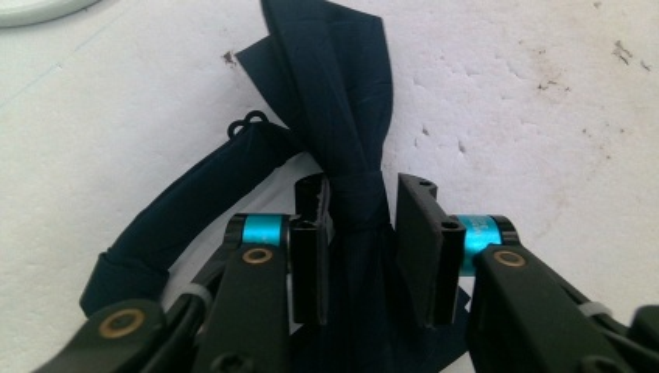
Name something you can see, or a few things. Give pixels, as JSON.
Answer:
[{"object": "dark bow tie", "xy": [342, 100]}]

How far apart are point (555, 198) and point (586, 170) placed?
0.016 meters

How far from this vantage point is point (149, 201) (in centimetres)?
11.4

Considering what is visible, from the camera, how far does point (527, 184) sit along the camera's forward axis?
119mm

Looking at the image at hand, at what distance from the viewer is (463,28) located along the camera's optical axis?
0.126 m

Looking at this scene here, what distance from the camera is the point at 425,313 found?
0.074 metres

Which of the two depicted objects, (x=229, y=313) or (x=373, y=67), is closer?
(x=229, y=313)

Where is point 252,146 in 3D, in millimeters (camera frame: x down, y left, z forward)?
(-11, 21, 94)

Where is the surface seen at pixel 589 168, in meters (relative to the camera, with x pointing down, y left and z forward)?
(-0.006, -0.094, 0.120)

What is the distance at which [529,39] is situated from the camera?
0.126m

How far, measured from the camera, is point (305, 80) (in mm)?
81

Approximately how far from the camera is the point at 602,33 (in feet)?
0.419

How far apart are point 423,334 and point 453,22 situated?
0.360 feet

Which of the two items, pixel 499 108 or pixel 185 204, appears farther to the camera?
pixel 499 108

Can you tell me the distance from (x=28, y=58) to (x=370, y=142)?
125 mm

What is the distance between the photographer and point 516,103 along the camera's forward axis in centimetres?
12.3

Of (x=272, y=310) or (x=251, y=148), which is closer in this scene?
(x=272, y=310)

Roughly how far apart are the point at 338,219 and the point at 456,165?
0.053 m
